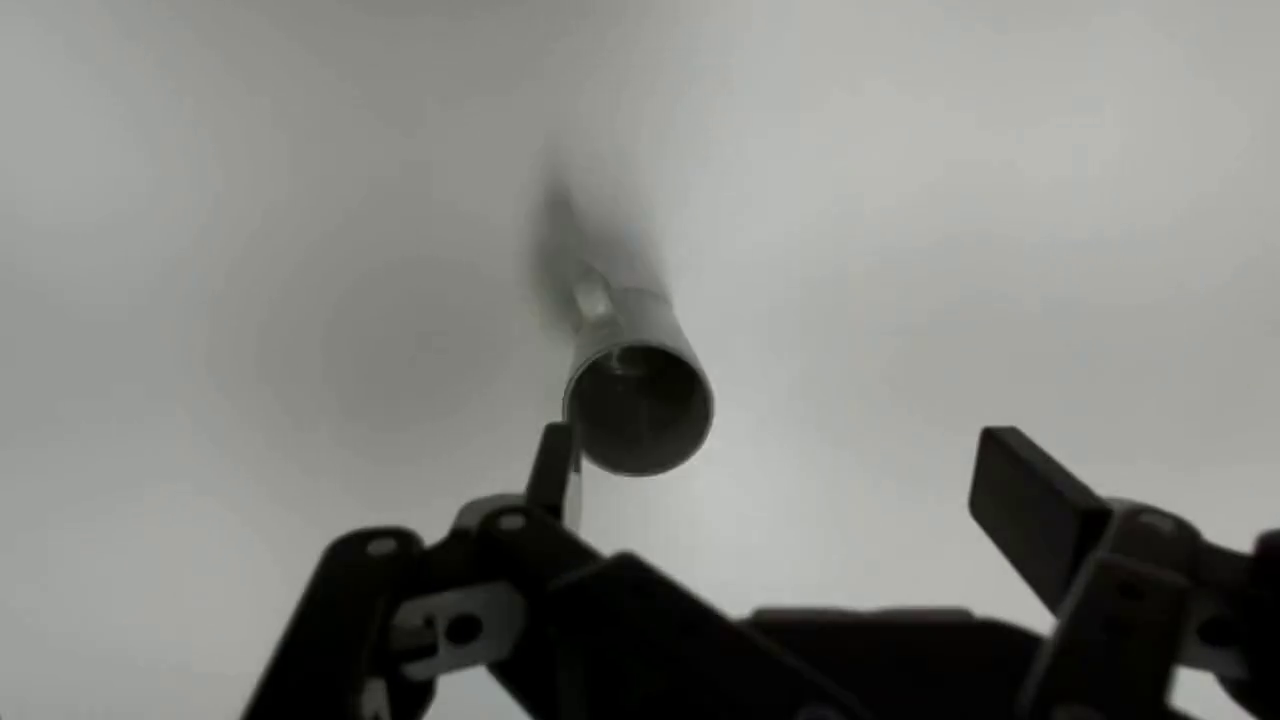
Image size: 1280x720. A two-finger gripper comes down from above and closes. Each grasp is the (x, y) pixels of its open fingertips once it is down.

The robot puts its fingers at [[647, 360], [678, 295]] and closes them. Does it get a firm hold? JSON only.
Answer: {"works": true}

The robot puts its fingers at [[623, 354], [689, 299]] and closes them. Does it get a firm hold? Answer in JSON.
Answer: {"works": false, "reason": "slips"}

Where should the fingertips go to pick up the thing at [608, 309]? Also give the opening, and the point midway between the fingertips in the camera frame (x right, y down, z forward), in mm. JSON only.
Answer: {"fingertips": [[590, 441], [708, 354]], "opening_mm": 90, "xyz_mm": [2, 21, 437]}

